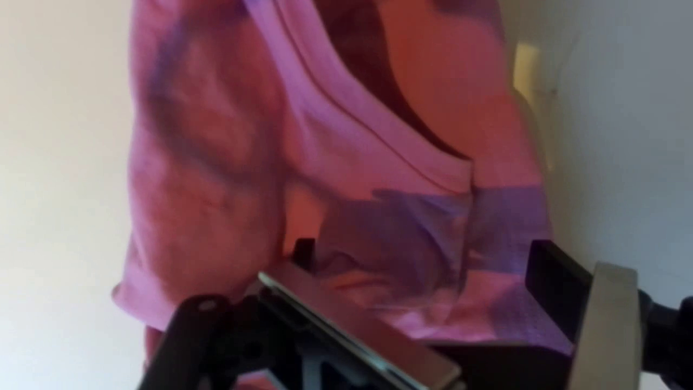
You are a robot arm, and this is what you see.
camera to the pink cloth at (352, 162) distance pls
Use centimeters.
16 centimeters
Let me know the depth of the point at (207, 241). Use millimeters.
156 millimeters
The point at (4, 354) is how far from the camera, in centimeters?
26 centimeters
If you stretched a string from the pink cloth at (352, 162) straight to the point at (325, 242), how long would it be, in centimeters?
4 centimeters
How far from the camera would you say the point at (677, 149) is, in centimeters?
16 centimeters
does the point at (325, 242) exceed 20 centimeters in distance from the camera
no
